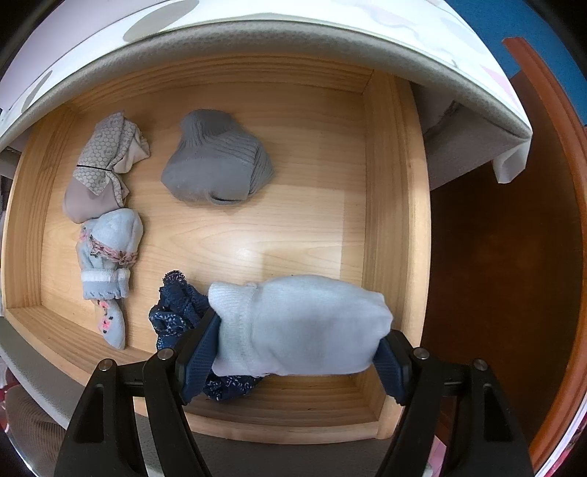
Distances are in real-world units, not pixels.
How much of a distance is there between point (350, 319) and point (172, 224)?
0.556 feet

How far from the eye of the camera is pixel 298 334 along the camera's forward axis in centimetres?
9.0

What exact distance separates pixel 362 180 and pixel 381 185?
0.039m

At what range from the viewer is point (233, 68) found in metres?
0.168

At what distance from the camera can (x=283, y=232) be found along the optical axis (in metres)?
0.185

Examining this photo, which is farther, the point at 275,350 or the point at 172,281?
the point at 172,281

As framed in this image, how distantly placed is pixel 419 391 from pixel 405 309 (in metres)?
0.062

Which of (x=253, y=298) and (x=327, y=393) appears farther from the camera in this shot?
(x=327, y=393)

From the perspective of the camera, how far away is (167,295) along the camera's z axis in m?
0.125

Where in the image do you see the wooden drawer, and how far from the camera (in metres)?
(389, 183), 0.141 metres

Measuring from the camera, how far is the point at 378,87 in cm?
14.9

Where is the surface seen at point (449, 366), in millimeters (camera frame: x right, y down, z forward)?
(63, 48, 63)

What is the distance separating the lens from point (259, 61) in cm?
15.9

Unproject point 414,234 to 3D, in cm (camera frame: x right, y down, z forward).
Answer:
(6.8, -0.6, 11.0)

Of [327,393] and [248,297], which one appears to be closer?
[248,297]

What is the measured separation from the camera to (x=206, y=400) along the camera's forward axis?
121mm

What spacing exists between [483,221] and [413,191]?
16.3 cm

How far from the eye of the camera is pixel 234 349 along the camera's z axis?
9.1cm
